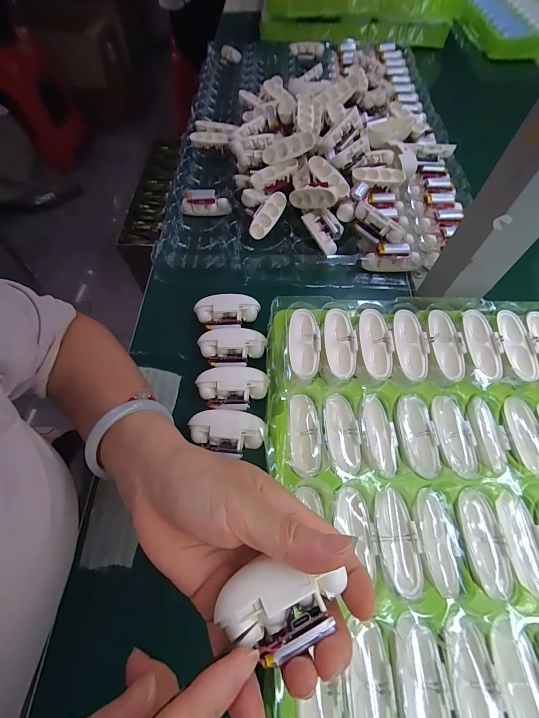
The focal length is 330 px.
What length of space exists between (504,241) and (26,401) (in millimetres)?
396

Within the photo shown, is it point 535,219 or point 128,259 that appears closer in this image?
point 535,219

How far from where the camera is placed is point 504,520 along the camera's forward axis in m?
0.250

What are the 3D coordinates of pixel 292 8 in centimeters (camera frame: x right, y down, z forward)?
(4.6, -70.3, 63.4)

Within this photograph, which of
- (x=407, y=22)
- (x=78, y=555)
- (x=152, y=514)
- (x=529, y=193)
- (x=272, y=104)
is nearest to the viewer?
(x=152, y=514)

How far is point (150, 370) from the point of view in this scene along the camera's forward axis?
1.057 feet

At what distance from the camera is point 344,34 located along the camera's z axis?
65.9 centimetres

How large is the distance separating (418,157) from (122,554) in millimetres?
554

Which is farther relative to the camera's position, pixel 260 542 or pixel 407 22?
pixel 407 22

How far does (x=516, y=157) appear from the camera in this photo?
0.718ft

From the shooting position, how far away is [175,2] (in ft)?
4.593

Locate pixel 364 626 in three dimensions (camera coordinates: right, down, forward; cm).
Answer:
(6.0, 16.8, 21.7)

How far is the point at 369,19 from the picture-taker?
0.657 m

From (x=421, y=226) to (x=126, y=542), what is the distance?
1.459 ft

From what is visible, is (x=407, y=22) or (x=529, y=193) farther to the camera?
(x=407, y=22)

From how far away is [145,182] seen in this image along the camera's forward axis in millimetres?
1287

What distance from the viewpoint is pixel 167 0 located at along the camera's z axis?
1417 mm

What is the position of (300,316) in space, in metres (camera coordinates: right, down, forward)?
(0.028, -0.039, 0.301)

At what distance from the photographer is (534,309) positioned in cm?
31.3

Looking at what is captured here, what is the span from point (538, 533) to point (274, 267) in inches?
12.75

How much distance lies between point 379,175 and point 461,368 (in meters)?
0.260

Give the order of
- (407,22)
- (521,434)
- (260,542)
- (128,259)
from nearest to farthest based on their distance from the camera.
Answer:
(260,542) < (521,434) < (407,22) < (128,259)

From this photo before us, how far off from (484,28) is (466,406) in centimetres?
86.0
